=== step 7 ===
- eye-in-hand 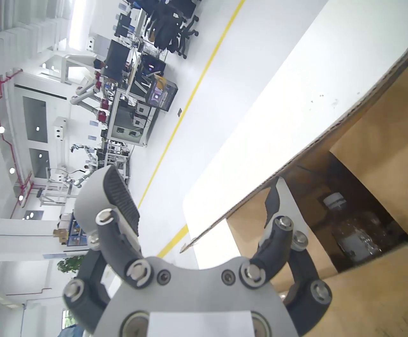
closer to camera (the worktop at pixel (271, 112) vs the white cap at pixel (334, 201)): the white cap
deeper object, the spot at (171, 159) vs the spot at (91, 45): the spot at (91, 45)
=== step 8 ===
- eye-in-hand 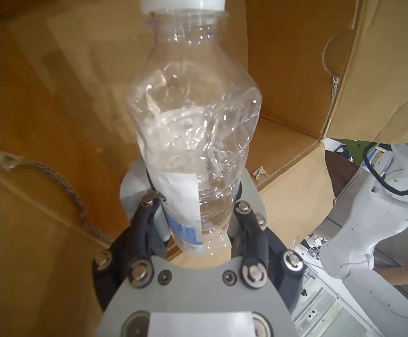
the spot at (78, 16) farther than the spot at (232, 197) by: 4cm
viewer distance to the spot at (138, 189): 10cm
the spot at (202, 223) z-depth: 10cm
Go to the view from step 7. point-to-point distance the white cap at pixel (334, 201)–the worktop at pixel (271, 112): 27cm
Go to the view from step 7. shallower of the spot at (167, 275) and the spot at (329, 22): the spot at (167, 275)
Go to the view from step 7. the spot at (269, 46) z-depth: 116cm
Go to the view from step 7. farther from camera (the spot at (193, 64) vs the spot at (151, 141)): the spot at (151, 141)
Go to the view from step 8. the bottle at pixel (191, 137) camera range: 7cm
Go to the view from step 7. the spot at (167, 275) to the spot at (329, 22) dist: 55cm
